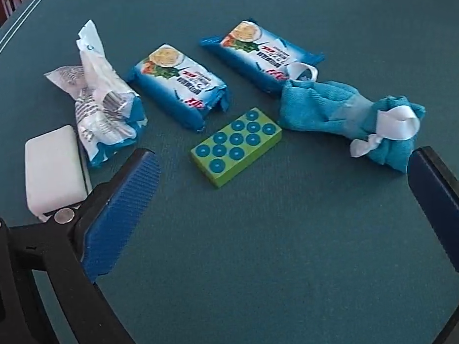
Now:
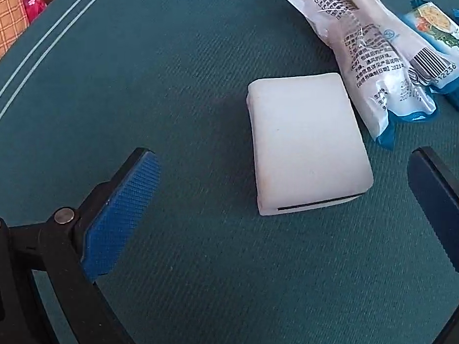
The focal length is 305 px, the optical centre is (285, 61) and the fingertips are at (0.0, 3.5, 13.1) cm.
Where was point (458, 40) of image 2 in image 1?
[179, 70]
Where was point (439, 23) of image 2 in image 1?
[166, 60]
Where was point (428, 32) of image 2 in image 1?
[150, 73]
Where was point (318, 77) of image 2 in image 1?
[58, 130]
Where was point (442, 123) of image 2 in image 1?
[170, 141]
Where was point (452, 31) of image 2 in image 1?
[176, 63]
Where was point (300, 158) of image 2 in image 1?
[44, 180]
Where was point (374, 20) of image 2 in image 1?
[87, 82]
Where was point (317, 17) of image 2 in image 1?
[67, 88]
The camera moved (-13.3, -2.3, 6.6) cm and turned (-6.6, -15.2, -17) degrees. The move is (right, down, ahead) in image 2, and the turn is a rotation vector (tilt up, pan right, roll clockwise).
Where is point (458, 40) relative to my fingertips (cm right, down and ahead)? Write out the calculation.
Match in image 1: (179, 70)
Lens distortion: too large to triangulate
Estimated depth ≈ 18.2 cm
Right of the camera ≈ 11.7 cm
Down from the camera ≈ -1.4 cm
From the fingertips = (right, down, depth) − fingertips = (11.7, -1.4, 18.2) − (0.0, 3.5, 13.1) = (11.7, -4.9, 5.1) cm
Would the fingertips close on that exact spot? no
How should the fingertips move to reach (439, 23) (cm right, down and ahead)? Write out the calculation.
Match in image 1: (166, 60)
Lens distortion: too large to triangulate
Estimated depth ≈ 19.1 cm
Right of the camera ≈ 10.7 cm
Down from the camera ≈ -2.7 cm
From the fingertips = (right, down, depth) − fingertips = (10.7, -2.7, 19.1) − (0.0, 3.5, 13.1) = (10.7, -6.2, 6.0) cm
Would the fingertips close on that exact spot? no
